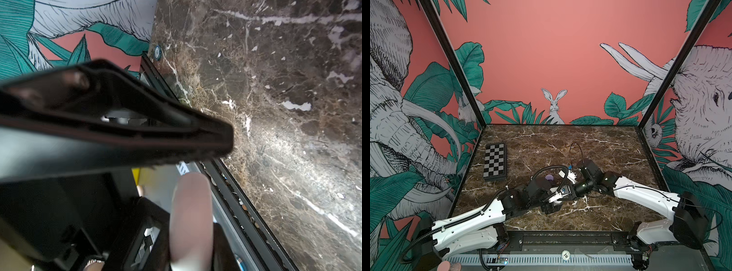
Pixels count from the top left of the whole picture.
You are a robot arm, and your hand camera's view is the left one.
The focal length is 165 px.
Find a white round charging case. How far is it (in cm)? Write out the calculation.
Location: (190, 214)
Edge pixels: (169, 225), (213, 225)
Apparent span = 213 − 169 = 44 px
Real span ≈ 2.0 cm
Distance = focal length × real span ÷ apparent span = 165 × 2.0 ÷ 44 = 7.5 cm
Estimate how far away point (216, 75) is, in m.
0.29
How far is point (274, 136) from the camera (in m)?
0.21
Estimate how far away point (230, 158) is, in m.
0.28
